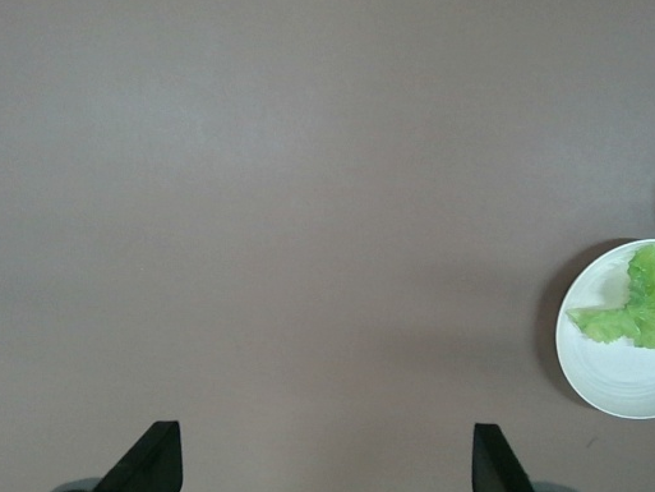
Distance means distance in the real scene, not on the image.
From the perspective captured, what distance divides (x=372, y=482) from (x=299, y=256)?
31.3 centimetres

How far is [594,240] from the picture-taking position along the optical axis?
23.12 inches

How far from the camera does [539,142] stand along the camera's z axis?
0.580 metres

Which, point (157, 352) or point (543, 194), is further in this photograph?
point (157, 352)

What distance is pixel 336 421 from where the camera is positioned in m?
0.629

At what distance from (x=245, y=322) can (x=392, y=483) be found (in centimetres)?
28.7

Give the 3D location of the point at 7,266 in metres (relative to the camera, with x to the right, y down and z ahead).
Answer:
(-0.395, 0.026, 0.630)

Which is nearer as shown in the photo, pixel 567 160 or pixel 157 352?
pixel 567 160

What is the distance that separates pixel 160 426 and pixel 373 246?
0.471 metres

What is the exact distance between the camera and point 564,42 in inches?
22.31

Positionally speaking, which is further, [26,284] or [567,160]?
[26,284]

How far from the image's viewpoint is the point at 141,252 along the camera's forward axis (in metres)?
0.619

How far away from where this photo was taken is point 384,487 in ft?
2.083

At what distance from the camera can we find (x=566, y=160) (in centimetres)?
58.0

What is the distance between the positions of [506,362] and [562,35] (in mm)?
398

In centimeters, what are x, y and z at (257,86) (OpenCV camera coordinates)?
(-8.1, -18.6, 59.1)

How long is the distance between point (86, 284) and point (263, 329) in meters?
0.226

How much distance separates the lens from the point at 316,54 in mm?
583

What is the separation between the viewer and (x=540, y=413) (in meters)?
0.613

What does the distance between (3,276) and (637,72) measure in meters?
0.806

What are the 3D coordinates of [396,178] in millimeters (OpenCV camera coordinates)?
(83, -81, 593)
